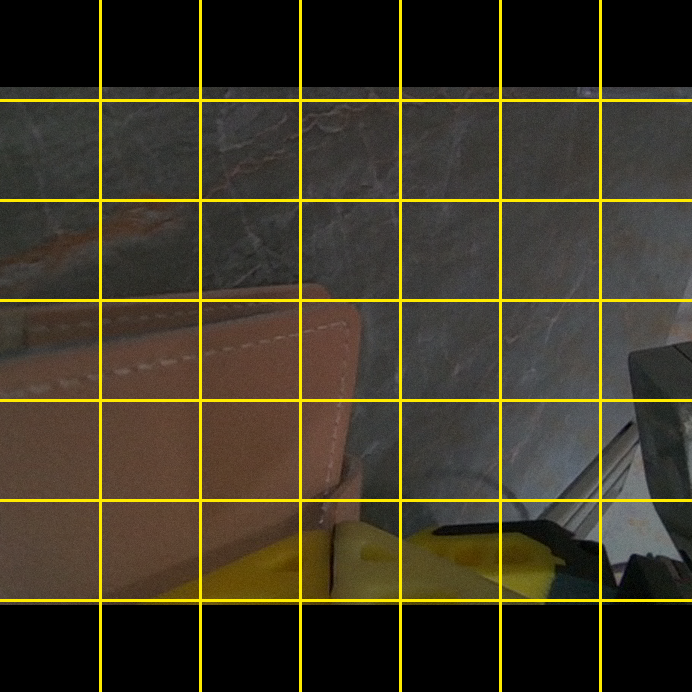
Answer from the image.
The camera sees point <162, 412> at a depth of 68 millimeters.
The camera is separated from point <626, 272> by 325 millimeters.
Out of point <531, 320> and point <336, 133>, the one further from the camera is point <531, 320>.
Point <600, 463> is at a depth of 483 millimeters.
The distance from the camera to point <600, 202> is 250 millimeters.
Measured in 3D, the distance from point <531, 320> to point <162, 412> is 190 millimeters.
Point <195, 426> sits 72 millimeters from the camera.
